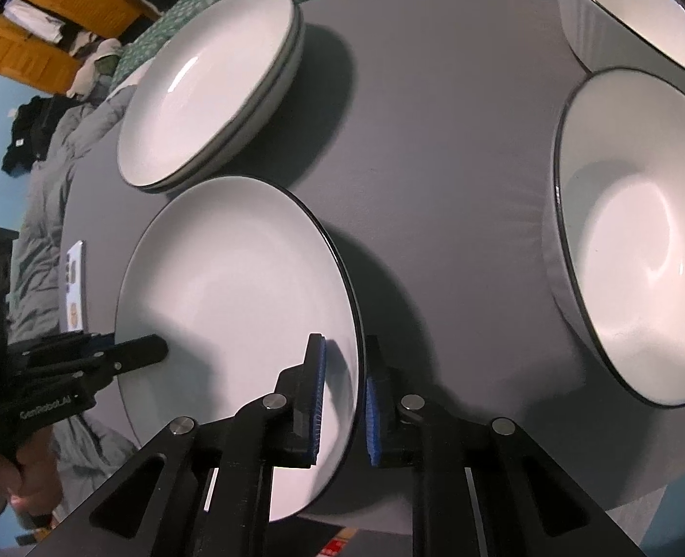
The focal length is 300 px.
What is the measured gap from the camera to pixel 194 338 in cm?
16.8

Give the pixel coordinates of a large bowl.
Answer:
(643, 247)

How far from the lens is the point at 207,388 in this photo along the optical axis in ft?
0.53

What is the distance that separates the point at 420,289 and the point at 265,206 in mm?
82

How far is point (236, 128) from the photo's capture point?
0.12m

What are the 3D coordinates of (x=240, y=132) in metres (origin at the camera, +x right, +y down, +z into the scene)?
(-0.050, -0.071, 0.128)

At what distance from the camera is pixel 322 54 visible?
16.0 centimetres

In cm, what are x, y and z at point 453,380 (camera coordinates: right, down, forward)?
(5.0, 4.6, 12.5)

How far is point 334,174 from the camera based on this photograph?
15.2 centimetres

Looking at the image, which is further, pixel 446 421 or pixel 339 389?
pixel 339 389

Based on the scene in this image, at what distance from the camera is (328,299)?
13.2 cm

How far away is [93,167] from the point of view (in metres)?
0.29

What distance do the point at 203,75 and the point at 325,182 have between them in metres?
0.16

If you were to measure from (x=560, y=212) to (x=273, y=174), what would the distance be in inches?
5.82

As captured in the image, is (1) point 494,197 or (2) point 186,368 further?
(2) point 186,368

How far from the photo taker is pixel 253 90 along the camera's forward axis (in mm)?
117

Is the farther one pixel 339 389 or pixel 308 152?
pixel 308 152

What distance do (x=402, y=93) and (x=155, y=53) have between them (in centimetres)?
154.8
